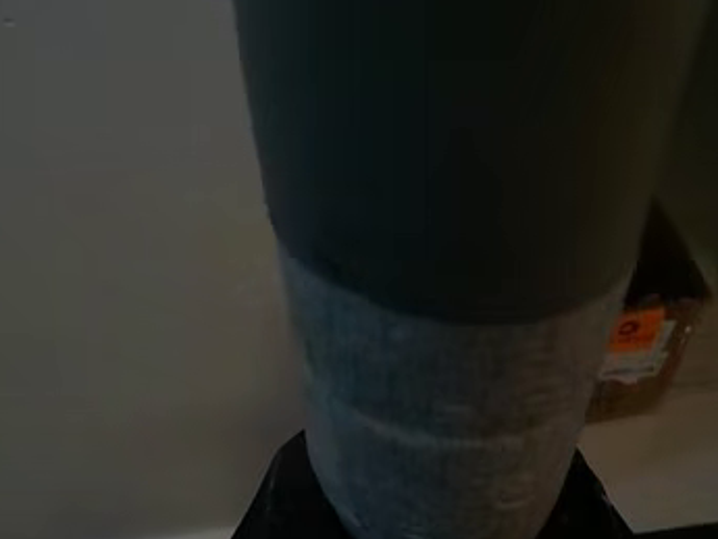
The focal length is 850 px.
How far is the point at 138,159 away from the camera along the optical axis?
1.400ft

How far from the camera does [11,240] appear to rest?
45.5cm

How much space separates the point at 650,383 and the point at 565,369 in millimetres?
844

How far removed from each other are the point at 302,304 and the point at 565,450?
0.079 feet

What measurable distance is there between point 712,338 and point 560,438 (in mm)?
957

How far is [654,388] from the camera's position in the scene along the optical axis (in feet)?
2.804

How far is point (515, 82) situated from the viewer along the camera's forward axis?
0.188ft

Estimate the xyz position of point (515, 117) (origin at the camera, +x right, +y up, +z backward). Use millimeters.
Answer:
(11, 10, -58)

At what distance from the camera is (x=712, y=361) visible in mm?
921

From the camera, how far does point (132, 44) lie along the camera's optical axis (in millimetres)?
380

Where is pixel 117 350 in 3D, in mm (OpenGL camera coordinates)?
(-152, -51, -533)

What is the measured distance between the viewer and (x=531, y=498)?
0.066m

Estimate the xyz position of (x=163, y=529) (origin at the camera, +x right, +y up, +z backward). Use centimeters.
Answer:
(-17.1, -22.8, -72.5)

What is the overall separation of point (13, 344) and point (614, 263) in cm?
51.3

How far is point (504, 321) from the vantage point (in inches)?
2.21

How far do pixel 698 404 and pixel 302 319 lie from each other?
3.001ft

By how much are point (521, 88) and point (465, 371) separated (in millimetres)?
19

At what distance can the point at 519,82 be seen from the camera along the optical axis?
5.7 cm
